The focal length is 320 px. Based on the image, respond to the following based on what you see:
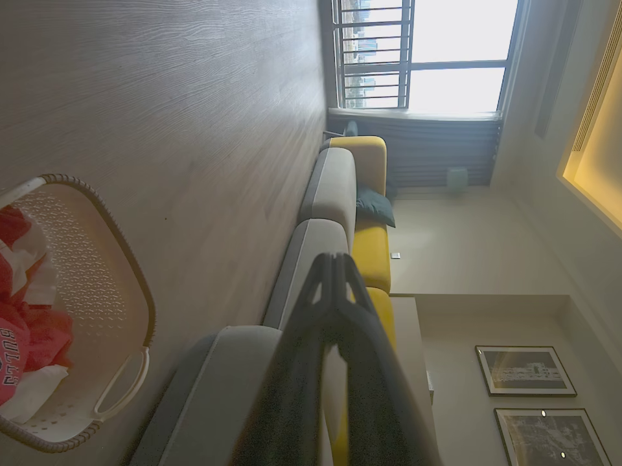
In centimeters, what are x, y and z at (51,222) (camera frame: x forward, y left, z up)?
(44.9, 34.9, 1.4)

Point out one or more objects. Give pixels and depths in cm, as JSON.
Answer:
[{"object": "yellow backrest", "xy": [370, 249], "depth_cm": 256.0}]

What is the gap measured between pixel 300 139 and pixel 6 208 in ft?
6.401

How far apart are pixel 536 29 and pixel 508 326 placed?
2.971m

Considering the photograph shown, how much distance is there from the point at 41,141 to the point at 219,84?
68.5cm

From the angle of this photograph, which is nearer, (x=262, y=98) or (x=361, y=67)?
(x=262, y=98)

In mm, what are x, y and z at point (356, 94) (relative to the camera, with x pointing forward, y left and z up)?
(3797, -552, 1706)

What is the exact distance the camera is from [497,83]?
3690mm

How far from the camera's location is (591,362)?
2.017m

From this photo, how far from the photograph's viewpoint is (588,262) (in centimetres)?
238.6

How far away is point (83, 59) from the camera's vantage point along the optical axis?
0.578 metres

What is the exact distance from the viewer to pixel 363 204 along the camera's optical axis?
2.842m

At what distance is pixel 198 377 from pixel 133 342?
25.9 cm

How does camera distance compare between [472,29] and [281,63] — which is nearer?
[281,63]

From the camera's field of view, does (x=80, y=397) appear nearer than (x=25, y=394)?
No

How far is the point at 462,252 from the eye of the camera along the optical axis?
2838 mm

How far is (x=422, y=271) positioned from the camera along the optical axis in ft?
8.931

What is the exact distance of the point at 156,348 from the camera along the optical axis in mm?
774
